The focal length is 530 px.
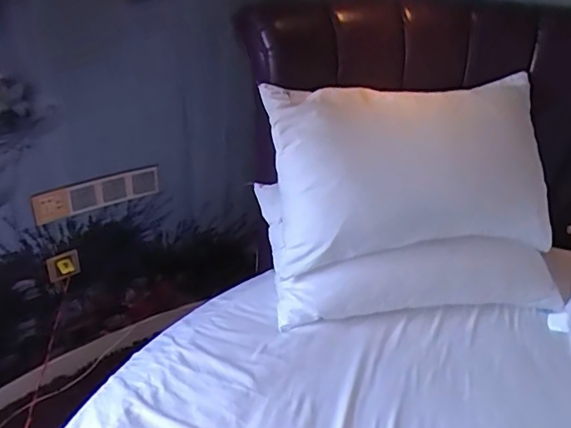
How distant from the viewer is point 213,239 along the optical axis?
1.714 m

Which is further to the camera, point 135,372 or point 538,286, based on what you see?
point 538,286

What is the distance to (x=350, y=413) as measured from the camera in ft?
3.454

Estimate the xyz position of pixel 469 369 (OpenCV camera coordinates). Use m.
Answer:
(0.412, 0.347, 1.182)

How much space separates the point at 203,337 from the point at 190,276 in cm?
56.8

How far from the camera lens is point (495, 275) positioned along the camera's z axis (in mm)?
1275

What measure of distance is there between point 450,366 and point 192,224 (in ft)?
2.818

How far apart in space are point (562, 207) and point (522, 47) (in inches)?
19.60

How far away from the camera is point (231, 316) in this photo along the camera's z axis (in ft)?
4.042

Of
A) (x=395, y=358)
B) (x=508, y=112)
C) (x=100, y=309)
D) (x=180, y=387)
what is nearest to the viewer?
(x=180, y=387)

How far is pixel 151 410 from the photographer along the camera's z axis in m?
1.011

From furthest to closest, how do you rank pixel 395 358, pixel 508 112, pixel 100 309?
pixel 100 309 > pixel 508 112 > pixel 395 358

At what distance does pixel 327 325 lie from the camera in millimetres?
1202

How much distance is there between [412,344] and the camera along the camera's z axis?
1213 millimetres

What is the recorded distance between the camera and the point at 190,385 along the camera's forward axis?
3.484ft

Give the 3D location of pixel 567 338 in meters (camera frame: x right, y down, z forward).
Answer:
(0.688, 0.304, 1.289)

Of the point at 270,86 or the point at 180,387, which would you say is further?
the point at 270,86

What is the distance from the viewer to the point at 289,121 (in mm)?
1196

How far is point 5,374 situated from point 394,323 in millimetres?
1032

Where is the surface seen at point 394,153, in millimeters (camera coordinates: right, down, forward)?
(241, -134, 1172)

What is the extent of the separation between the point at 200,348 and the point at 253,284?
26.7 cm

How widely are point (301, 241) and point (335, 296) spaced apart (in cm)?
14.8

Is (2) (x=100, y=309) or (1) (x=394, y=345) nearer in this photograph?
(1) (x=394, y=345)
